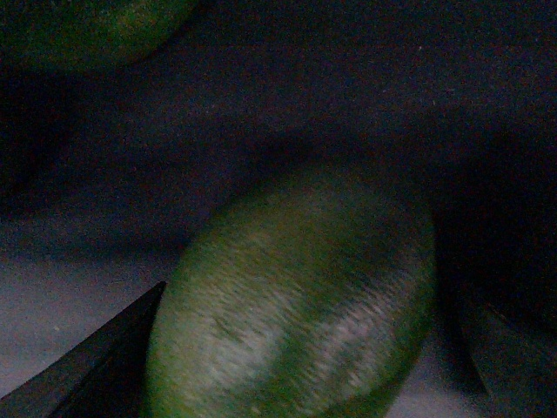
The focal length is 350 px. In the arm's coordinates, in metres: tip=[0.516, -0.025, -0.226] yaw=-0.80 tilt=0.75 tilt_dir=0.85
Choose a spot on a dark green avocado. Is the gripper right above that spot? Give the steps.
Dark green avocado: at (296, 305)
Going straight down, the gripper lands at: (306, 291)
Offset right in the image: about -0.002 m
Offset up in the image: about -0.002 m
Image right, in the arm's axes = (cos(yaw), sin(yaw)) = (cos(-0.80), sin(-0.80)) = (0.697, -0.717)
Image up, in the arm's axes = (-sin(yaw), cos(yaw)) = (0.717, 0.697)
Move = offset right * image right + offset up * image up = -0.002 * (0.697, -0.717) + (-0.002) * (0.717, 0.697) = (-0.003, 0.000) m
Goal = tip + move = (0.516, -0.025) + (-0.003, 0.000) = (0.513, -0.025) m
Length of the move = sqrt((-0.003)^2 + 0.000^2) = 0.003 m
Lined up (within 0.02 m)? 0.003 < 0.02, so yes
